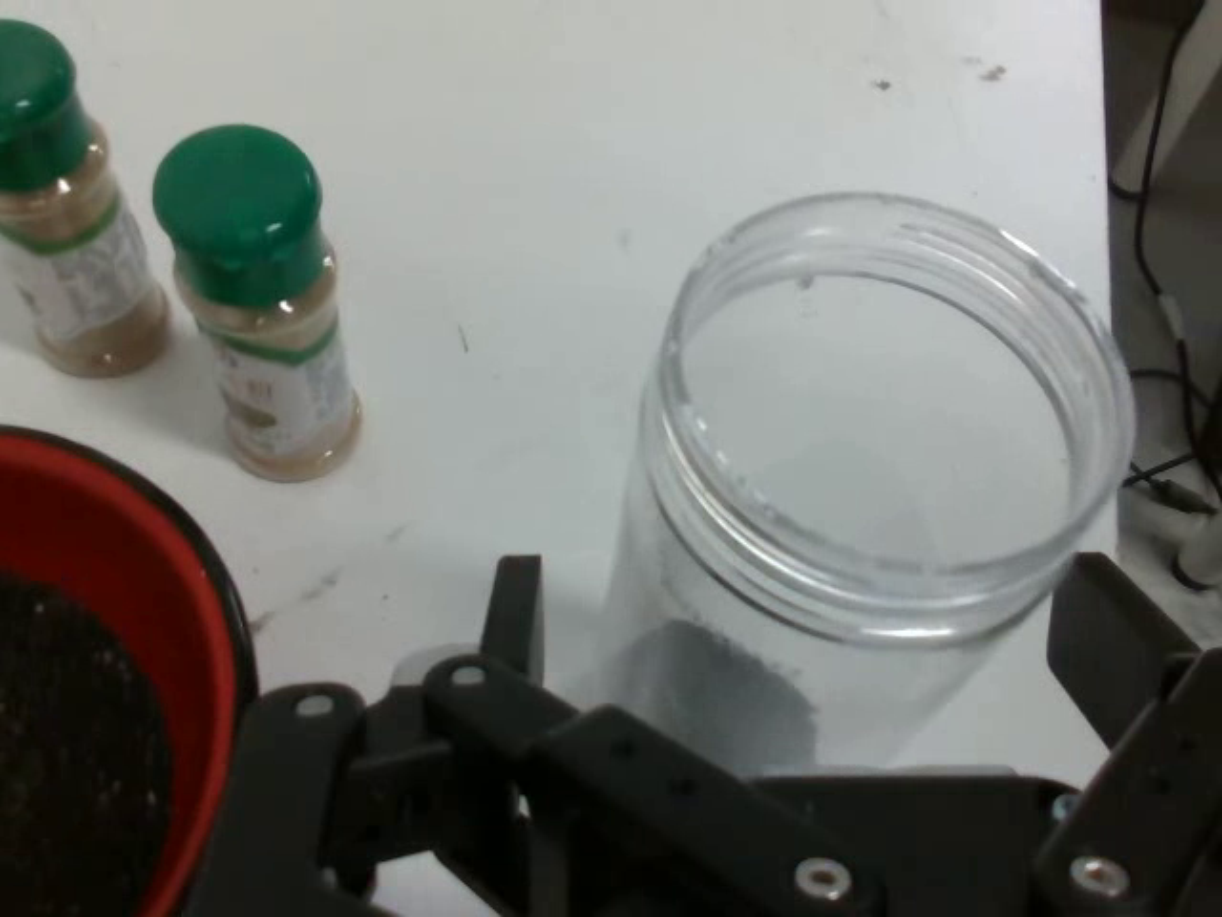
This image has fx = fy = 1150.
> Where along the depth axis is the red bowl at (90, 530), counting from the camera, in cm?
27.4
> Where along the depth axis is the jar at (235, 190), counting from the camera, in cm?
25.8
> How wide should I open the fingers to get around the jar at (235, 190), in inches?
1.3
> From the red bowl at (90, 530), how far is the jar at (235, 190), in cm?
8.7
